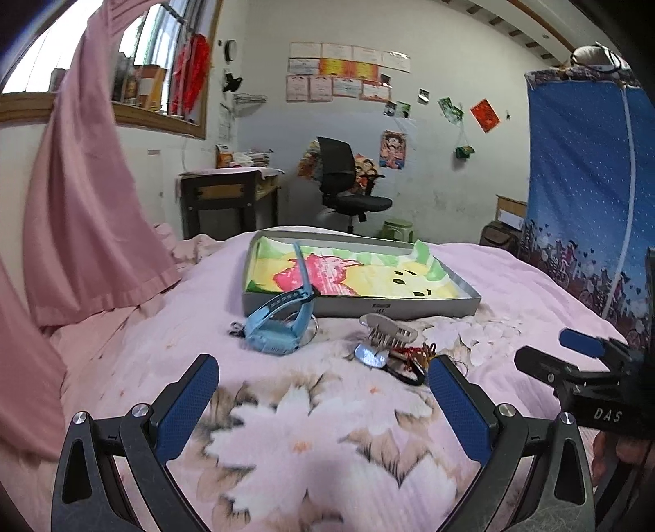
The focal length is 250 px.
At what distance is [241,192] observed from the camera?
3.453ft

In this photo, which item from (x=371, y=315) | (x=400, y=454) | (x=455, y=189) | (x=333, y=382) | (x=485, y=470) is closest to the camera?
(x=485, y=470)

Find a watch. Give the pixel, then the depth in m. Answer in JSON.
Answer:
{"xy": [274, 327], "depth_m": 0.250}

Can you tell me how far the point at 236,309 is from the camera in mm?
288

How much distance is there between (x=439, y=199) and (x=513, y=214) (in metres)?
0.978

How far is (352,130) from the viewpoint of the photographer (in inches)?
76.37

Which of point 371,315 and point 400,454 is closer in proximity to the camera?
point 400,454

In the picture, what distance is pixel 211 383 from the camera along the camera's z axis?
0.097 m

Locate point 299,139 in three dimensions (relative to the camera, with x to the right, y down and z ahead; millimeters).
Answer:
(-214, -1279, 1947)

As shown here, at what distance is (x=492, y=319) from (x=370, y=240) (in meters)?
0.301

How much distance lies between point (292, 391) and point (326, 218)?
221.0 cm

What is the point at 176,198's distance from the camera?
97.4 cm

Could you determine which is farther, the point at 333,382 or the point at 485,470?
the point at 333,382

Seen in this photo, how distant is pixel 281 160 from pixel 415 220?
1388 mm

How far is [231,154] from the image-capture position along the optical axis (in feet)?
4.929

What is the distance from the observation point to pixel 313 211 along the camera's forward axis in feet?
7.341

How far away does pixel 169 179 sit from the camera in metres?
0.886

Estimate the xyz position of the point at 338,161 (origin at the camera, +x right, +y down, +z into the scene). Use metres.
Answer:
(0.115, -0.975, 1.832)
